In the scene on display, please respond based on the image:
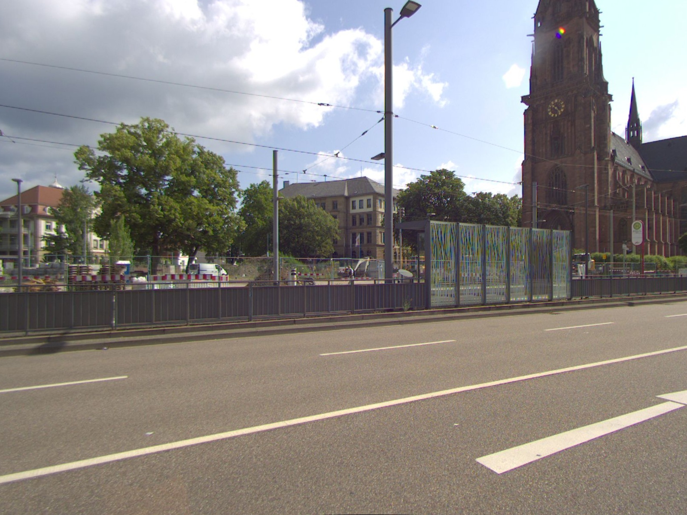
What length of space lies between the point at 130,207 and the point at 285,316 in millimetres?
51045

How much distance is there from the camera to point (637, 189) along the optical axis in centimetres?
7405

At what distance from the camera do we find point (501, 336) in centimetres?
858

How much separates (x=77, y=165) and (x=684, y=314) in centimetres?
6114

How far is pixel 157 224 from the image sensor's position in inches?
2267

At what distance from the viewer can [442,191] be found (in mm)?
75465

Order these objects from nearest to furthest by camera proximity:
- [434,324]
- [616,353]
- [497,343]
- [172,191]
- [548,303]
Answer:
1. [616,353]
2. [497,343]
3. [434,324]
4. [548,303]
5. [172,191]

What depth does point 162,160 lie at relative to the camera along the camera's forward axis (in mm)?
54848

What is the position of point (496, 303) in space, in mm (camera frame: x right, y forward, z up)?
(5279, 14273, -1534)

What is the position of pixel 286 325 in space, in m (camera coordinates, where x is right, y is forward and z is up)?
(-1.35, 10.24, -1.57)

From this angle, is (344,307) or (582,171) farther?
(582,171)

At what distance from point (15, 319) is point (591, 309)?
52.3ft

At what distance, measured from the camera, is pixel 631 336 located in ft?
27.7

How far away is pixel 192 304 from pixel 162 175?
5656cm

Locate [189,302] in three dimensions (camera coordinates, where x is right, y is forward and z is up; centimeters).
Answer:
(-350, 988, -99)

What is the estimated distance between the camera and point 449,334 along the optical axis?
8.85 m

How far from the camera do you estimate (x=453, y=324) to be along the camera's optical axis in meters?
10.7

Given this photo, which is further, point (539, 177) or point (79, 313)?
point (539, 177)

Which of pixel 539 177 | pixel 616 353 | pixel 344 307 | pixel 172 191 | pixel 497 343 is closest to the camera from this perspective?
pixel 616 353

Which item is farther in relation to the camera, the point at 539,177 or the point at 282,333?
the point at 539,177

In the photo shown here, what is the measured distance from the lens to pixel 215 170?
6120cm

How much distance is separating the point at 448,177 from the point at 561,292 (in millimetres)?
63856

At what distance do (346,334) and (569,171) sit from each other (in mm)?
77670
